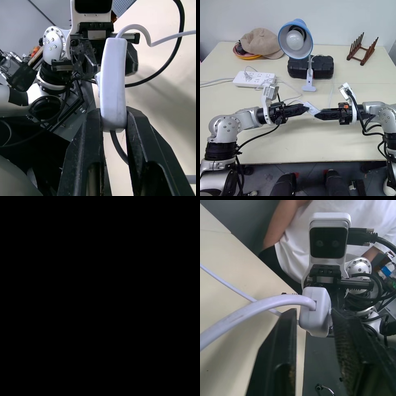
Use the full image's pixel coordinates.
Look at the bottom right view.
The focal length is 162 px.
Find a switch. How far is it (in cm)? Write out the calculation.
Pixel: (316, 310)
Edge pixels: (313, 336), (320, 287)
Apparent span = sqrt((320 - 313)^2 + (336 - 287)^2) = 49 px
Actual span ≈ 3.2 cm
Depth = focal length * actual span / apparent span = 162 * 3.2 / 49 = 10.6 cm
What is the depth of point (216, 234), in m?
0.47
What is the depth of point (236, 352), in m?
0.23
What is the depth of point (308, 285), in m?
0.20
